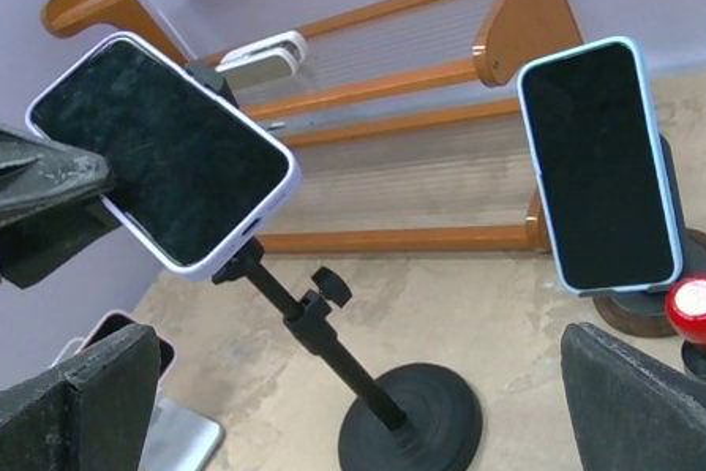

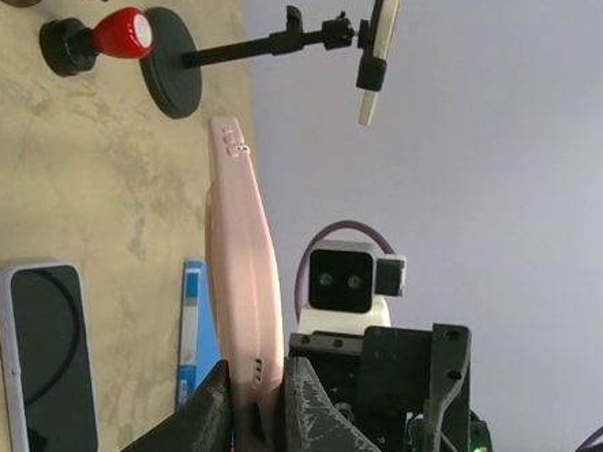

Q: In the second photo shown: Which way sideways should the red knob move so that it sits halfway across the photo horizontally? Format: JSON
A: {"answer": "right"}
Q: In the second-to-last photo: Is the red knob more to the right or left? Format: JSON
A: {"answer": "right"}
